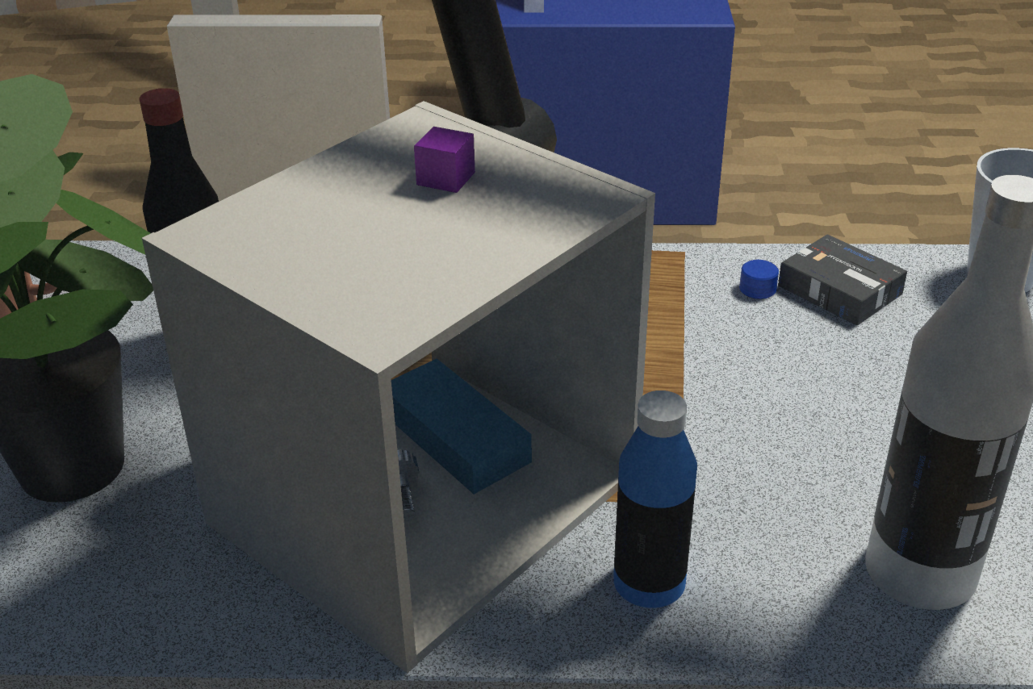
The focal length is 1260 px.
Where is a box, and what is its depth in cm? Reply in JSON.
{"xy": [842, 279], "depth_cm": 111.2}
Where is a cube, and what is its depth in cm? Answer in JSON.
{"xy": [445, 159], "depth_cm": 79.8}
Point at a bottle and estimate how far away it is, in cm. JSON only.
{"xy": [959, 419], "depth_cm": 74.7}
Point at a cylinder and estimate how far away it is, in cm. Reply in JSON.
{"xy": [759, 279], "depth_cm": 112.3}
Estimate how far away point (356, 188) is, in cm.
81.6
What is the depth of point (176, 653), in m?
0.820
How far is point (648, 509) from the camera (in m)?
0.793
